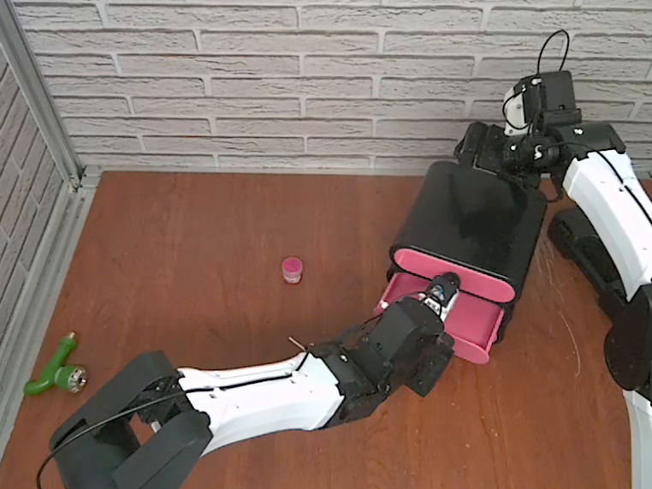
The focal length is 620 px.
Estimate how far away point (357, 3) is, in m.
0.997
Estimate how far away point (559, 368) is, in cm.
97.7
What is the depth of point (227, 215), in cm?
116.9
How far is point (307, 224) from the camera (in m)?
1.139
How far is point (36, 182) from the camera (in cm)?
114.2
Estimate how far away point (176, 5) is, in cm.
99.6
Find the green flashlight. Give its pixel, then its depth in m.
(57, 370), 0.930 m
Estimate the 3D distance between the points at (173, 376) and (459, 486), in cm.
53.0
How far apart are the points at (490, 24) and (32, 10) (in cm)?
74.6
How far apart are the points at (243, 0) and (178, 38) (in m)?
0.134
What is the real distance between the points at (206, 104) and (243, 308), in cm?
39.2
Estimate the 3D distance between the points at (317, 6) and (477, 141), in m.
0.346
